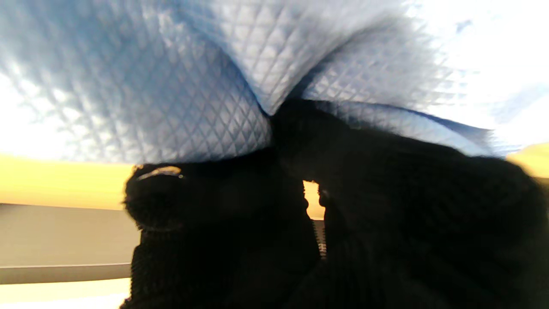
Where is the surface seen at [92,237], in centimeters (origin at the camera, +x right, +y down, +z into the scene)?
(-36.7, 16.7, 46.3)

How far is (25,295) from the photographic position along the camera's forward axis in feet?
1.270

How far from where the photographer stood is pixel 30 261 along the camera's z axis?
1.373ft

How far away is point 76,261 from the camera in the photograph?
0.442m

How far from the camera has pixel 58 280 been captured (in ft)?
1.379

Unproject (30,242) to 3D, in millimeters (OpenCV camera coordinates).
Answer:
(-461, 166, 429)

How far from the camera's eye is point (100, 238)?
46.6 centimetres

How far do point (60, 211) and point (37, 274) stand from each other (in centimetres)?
11.1

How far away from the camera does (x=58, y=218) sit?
1.487 feet

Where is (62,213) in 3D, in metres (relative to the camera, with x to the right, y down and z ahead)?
(-0.422, 0.119, 0.456)

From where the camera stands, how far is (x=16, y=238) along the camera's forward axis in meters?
0.426

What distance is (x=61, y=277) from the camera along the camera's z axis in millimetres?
424

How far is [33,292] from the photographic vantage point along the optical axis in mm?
393
